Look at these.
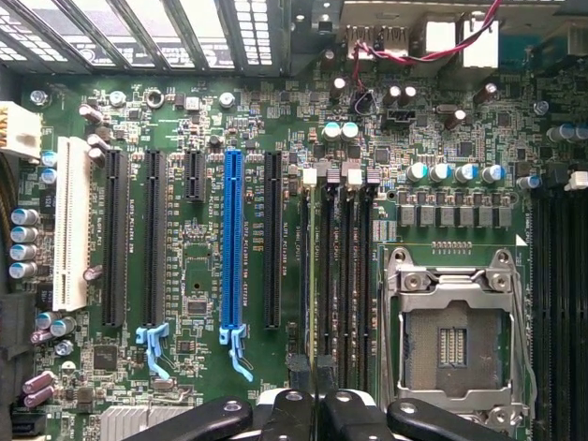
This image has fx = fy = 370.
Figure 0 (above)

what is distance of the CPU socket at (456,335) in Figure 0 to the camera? roughly 194 mm
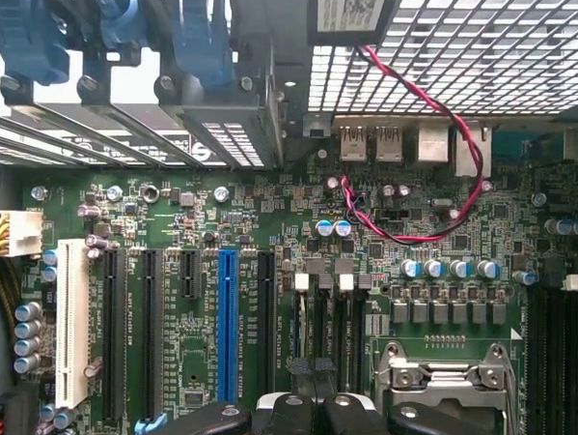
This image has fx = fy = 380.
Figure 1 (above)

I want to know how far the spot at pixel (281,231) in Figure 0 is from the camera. roughly 196 mm
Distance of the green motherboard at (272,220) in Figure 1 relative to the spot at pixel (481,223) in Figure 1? roughly 114 mm
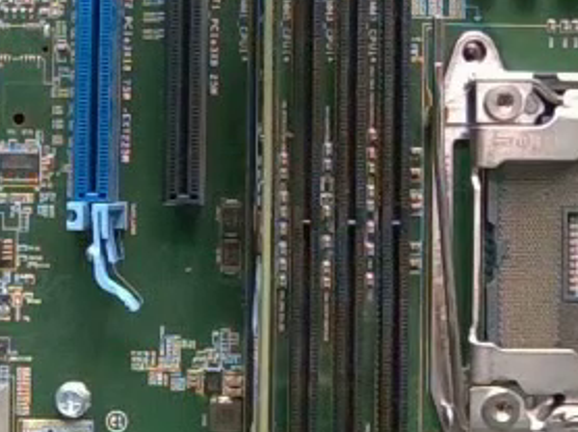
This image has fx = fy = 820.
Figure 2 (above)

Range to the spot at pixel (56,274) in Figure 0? roughly 179 mm
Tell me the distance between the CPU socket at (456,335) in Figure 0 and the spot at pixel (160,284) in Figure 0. roughly 158 mm
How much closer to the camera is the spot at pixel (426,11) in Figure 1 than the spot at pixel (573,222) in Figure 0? 108 mm
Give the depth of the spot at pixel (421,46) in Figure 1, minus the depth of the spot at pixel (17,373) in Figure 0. -72 mm
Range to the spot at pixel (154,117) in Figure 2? roughly 192 mm
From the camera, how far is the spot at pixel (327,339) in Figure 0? roughly 192 mm
